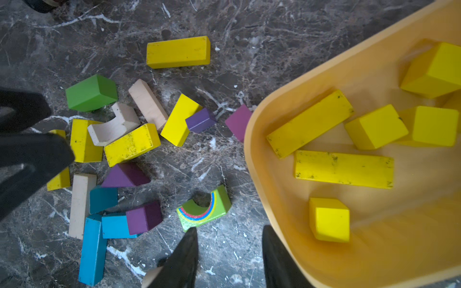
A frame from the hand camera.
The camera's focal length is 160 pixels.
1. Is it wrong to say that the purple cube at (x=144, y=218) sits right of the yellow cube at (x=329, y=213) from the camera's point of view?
yes
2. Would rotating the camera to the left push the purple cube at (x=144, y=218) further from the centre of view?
no
